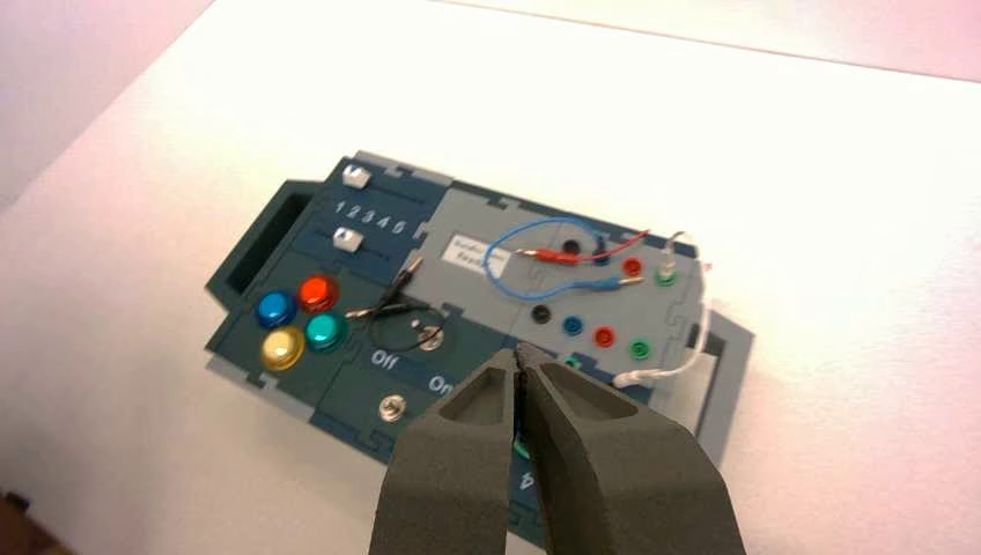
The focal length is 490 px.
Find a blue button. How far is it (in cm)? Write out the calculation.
Position in the image: (277, 305)
Endpoints: (257, 315), (294, 303)
Apparent size = √((294 − 257)² + (315 − 303)²) = 39 px
Physical size ≈ 2.8 cm
Distance from the camera = focal length × physical size / apparent size = 490 × 2.8 / 39 = 35.2 cm
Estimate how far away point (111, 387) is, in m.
0.467
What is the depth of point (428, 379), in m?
0.329
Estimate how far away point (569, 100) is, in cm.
54.4
